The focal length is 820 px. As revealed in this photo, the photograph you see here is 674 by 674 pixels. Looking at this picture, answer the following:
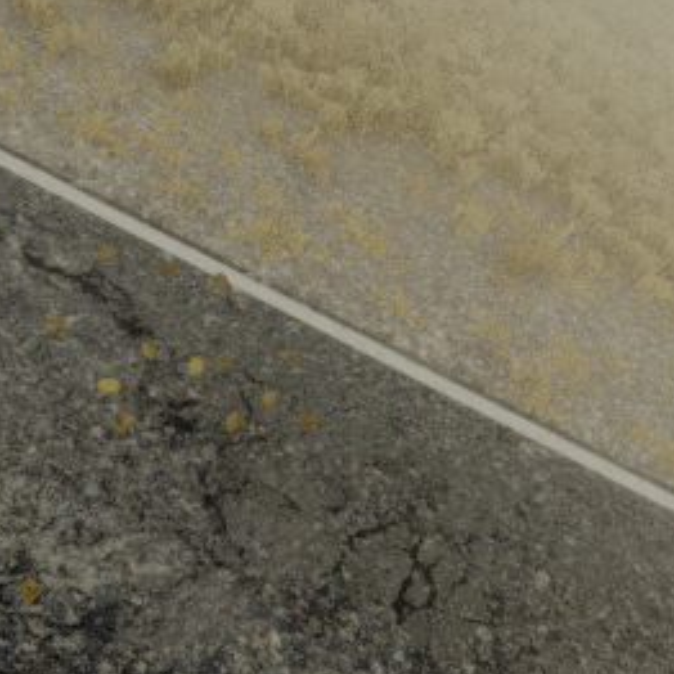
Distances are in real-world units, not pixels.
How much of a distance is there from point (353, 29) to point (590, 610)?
6395 millimetres

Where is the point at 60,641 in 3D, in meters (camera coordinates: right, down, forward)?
(-1.39, 1.46, 4.60)

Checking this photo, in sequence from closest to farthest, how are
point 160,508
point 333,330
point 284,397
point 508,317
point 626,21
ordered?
1. point 160,508
2. point 284,397
3. point 333,330
4. point 508,317
5. point 626,21

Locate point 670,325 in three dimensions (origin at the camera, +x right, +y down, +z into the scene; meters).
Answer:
(3.37, -0.17, 8.46)

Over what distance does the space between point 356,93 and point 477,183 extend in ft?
5.47

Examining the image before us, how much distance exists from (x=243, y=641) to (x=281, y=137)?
4925 millimetres

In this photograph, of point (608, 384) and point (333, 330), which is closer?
point (333, 330)

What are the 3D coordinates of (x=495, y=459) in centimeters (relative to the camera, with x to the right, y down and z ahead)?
(116, 83, 639)

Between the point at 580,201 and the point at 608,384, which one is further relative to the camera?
the point at 580,201

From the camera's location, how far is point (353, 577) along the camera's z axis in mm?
5383

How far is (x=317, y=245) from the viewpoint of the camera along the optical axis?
7.43m

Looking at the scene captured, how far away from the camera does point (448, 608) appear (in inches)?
216

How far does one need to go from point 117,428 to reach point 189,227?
215cm

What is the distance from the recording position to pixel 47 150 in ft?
22.9

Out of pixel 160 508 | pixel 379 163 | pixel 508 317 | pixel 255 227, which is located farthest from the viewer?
pixel 379 163

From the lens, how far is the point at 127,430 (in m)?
5.44

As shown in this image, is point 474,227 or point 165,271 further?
point 474,227

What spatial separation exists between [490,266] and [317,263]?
185 cm

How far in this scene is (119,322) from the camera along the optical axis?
19.5 feet

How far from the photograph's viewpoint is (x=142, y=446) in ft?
17.8

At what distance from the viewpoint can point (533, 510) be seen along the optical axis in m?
6.21

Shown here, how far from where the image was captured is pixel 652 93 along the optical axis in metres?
11.1

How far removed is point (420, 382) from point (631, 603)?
2.02 m
